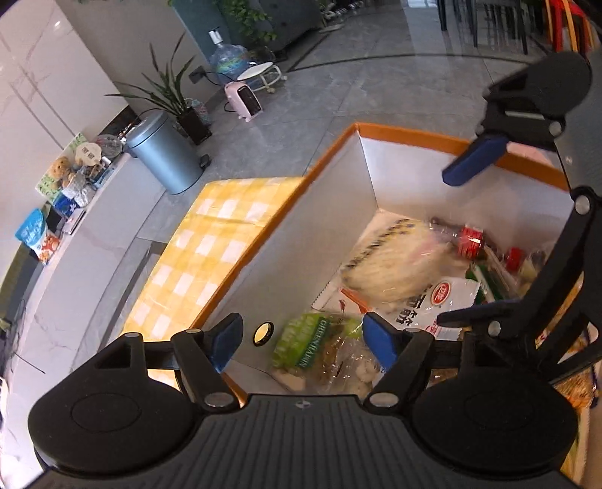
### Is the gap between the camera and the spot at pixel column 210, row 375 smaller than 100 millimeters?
yes

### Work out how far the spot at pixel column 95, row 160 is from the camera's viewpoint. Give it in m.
1.120 meters

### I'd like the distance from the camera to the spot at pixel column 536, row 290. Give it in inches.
3.0 inches

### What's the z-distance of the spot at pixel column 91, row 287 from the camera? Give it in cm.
107.8 centimeters

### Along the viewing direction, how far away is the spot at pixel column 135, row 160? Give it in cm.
120.0 centimeters

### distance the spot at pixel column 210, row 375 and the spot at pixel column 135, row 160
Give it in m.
1.485 meters

